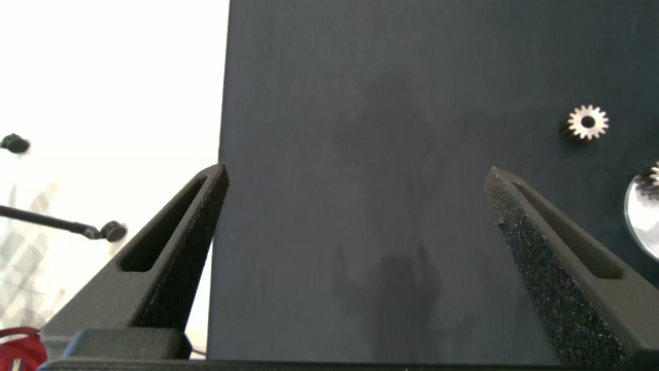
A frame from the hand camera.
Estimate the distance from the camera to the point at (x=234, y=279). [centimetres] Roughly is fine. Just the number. 47
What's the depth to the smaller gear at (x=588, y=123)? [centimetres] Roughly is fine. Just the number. 40
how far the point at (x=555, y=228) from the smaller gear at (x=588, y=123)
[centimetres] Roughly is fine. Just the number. 40
